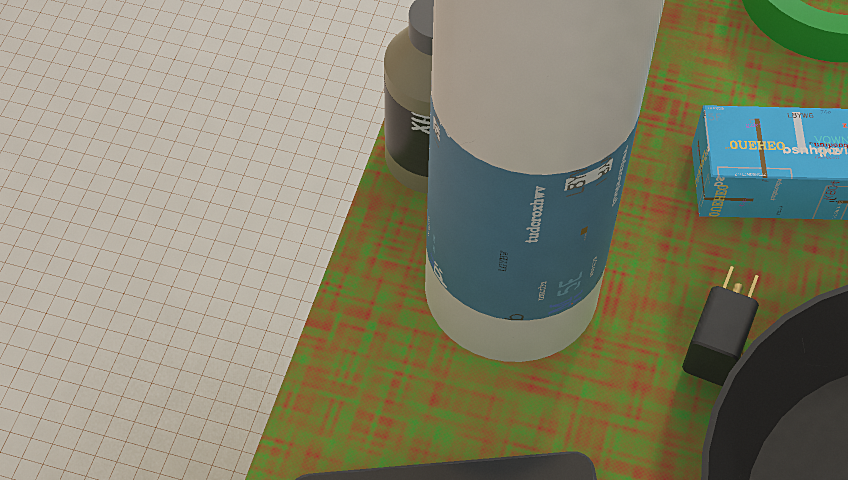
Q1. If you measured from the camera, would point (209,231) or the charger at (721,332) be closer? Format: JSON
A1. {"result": "charger at (721,332)"}

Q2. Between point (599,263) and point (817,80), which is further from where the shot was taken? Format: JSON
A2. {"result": "point (817,80)"}

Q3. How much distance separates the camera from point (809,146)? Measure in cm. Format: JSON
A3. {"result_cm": 74}

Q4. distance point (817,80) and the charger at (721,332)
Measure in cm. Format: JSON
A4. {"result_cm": 20}

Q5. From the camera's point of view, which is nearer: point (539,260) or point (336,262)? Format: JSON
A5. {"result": "point (539,260)"}

